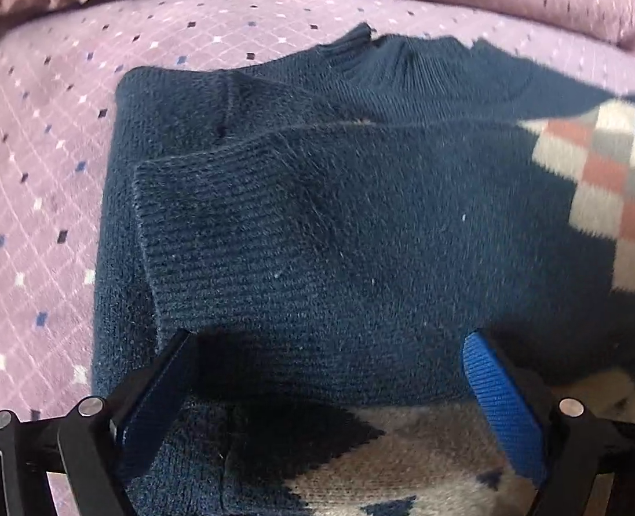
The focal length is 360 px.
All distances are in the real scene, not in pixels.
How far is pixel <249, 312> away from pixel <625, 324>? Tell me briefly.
Pixel <249, 312> and pixel <625, 324> are 17.1 centimeters apart.
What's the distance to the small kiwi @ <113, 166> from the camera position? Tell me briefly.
This photo doesn't show any small kiwi.
